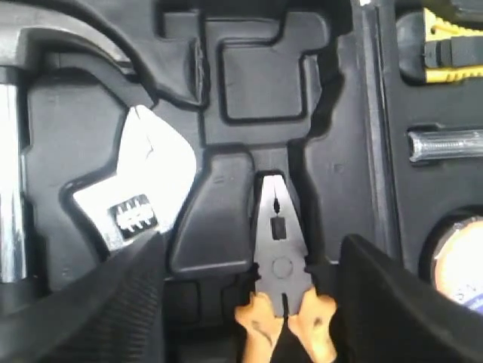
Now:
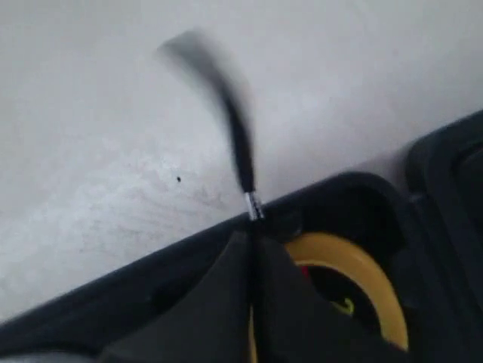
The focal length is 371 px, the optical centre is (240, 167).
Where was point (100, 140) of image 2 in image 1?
out of view
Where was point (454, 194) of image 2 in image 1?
[394, 15]
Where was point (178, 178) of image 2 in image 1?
out of view
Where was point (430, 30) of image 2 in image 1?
out of view
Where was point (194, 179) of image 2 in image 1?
out of view
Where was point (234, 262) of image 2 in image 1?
on the gripper
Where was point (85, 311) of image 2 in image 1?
out of view
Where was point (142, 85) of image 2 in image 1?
out of view
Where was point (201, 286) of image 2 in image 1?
on the gripper
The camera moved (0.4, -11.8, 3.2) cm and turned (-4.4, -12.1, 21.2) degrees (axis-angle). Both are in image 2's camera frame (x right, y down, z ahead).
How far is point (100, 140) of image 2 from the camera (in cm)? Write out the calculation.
Same point in image 1: out of view, so can't triangulate
Depth ≈ 15.7 cm
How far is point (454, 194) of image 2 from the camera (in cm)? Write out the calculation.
Same point in image 1: (394, 15)
Lens distortion: small
With the camera's turn undone = (394, 15) rotated by (4.4, 12.1, -21.2) degrees = (419, -106)
Parallax in y = -106 - 194 = -300 px
Pixels from centre = -106 - 167 = -273 px
Depth = (focal length * move down - pixels from centre * move ahead) / parallax = (371 * (-11.8) - (-273) * 3.2) / (-300) = (-4377.8 - (-873.6)) / (-300) = -3504.2 / (-300) = 11.7 cm
